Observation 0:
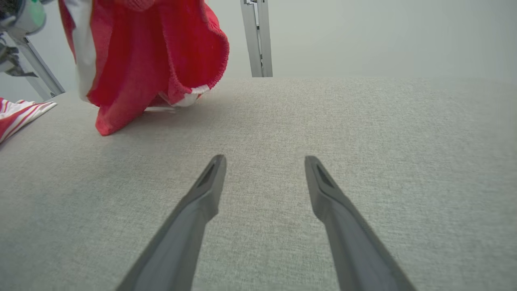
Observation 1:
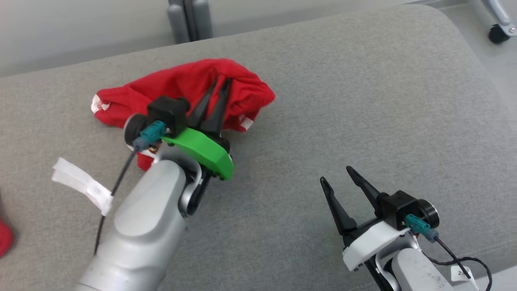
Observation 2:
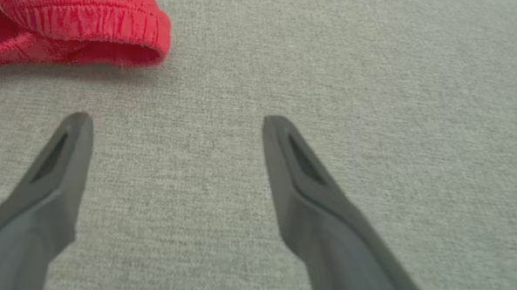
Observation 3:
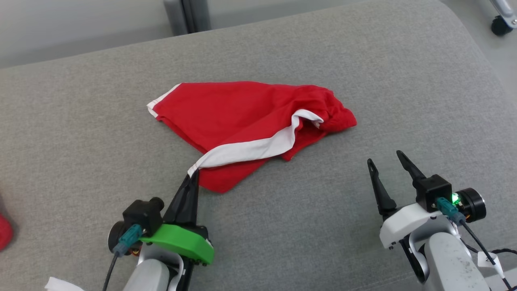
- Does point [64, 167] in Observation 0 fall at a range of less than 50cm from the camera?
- yes
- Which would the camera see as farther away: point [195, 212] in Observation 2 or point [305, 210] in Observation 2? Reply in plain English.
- Point [195, 212] in Observation 2, it's more distant.
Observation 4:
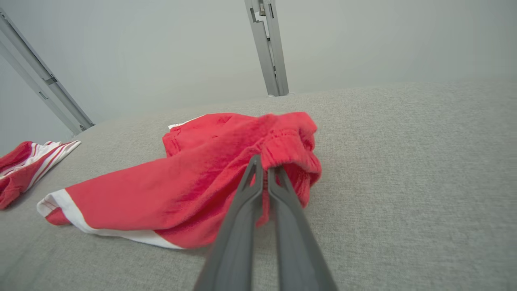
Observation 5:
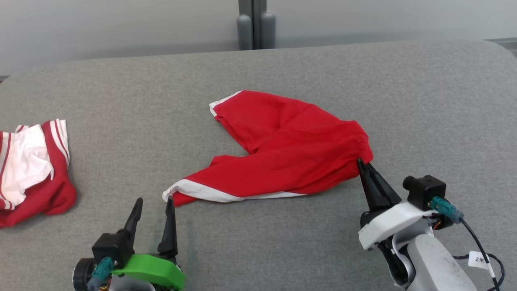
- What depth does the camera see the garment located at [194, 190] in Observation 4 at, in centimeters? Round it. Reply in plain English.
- The depth is 16cm.
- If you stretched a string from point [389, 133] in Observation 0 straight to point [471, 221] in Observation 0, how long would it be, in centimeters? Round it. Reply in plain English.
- It comes to 11cm.
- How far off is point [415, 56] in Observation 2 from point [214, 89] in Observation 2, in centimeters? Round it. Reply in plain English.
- Best guess: 12cm.
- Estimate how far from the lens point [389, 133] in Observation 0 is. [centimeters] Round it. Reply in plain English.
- The camera is 22cm from point [389, 133] in Observation 0.
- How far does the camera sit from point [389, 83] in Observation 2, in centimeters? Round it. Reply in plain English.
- Approximately 24cm.
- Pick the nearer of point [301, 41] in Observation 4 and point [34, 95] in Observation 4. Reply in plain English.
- Point [301, 41] in Observation 4.
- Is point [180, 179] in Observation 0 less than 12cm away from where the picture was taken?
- no
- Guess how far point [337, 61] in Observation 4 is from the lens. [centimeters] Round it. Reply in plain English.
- Estimated at 58cm.
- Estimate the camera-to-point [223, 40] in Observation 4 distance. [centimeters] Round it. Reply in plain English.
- Point [223, 40] in Observation 4 sits about 62cm away.
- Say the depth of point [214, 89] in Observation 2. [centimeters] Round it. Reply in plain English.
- 20cm, roughly.
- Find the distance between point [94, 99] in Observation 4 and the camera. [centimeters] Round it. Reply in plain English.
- Maybe 90cm.
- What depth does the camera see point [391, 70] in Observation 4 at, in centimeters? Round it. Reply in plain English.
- Somewhere near 56cm.
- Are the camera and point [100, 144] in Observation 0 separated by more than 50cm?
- no
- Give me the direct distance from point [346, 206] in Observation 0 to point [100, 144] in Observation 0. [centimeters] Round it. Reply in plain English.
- Approximately 32cm.
